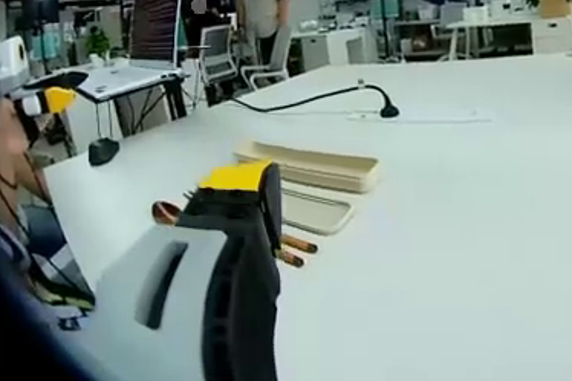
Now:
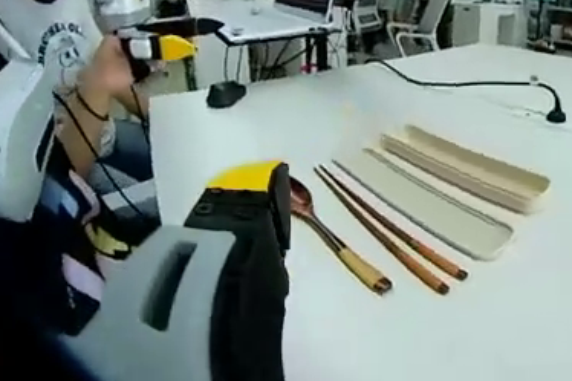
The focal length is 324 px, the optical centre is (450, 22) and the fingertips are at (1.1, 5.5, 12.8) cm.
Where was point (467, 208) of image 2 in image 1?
[311, 197]
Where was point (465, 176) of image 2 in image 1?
[307, 172]
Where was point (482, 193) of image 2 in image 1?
[323, 183]
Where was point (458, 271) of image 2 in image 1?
[308, 246]
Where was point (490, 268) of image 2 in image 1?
[336, 239]
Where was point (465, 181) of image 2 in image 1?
[308, 177]
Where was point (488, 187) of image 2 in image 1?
[327, 176]
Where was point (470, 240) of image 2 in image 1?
[316, 221]
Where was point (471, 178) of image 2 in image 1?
[312, 172]
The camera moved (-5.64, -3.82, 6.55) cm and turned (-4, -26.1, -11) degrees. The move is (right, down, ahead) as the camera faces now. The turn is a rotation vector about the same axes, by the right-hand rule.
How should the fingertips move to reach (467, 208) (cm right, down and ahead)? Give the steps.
Same point in image 1: (311, 197)
Lens distortion: large, but it has little effect on this depth
Without the rotation = (311, 197) rotated by (4, 26.1, 11) degrees = (443, 141)
Disparity in y = 141 - 208 = -67 px
Pixels from centre = 141 - 22 = 119 px
Depth = (focal length × move down - pixels from centre × move ahead) / disparity = (324 × (-3.82) - 119 × 6.55) / (-67) = (-1237.68 - 779.45) / (-67) = -2017.13 / (-67) = 30.1 cm
Right of the camera ≈ 1.7 cm
Down from the camera ≈ 19.8 cm
From the fingertips = (right, down, depth) - fingertips = (1.7, 19.8, 30.1) - (1.1, 5.5, 12.8) = (0.6, 14.3, 17.3) cm
Between the fingers? no
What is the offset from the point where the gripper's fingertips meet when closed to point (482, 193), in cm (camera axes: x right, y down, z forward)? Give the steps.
Same point in image 1: (323, 183)
Lens distortion: large, but it has little effect on this depth
Without the rotation = (323, 183) rotated by (4, 26.1, 11) degrees = (454, 133)
Disparity in y = 133 - 193 = -60 px
Pixels from centre = 133 - 22 = 111 px
Depth = (focal length × move down - pixels from centre × move ahead) / disparity = (324 × (-3.82) - 111 × 6.55) / (-60) = (-1237.68 - 727.05) / (-60) = -1964.73 / (-60) = 32.7 cm
Right of the camera ≈ 3.6 cm
Down from the camera ≈ 19.3 cm
From the fingertips = (right, down, depth) - fingertips = (3.6, 19.3, 32.7) - (1.1, 5.5, 12.8) = (2.5, 13.8, 19.9) cm
Between the fingers? no
